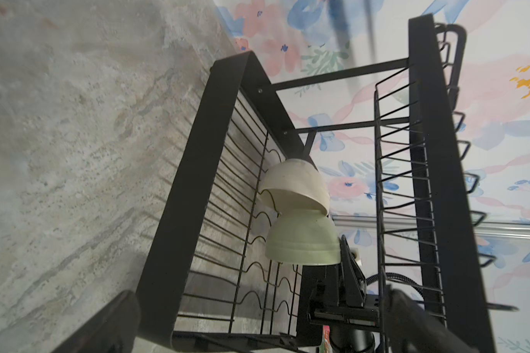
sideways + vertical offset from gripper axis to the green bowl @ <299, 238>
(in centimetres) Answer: right: 4.7 centimeters; down: 15.7 centimeters
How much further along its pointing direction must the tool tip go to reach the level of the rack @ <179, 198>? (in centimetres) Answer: 12.8 centimeters
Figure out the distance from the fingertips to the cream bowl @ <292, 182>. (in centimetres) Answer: 26.8 centimeters
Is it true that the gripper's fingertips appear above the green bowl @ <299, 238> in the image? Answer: no
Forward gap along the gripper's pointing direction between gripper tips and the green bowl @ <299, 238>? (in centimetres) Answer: 19.2 centimeters
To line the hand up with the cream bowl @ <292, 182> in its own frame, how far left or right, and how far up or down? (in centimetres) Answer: right: 4.1 centimeters; down: 10.8 centimeters
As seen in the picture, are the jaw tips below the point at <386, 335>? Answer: no
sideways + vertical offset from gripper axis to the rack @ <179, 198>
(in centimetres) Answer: left: 7.5 centimeters; down: 5.0 centimeters
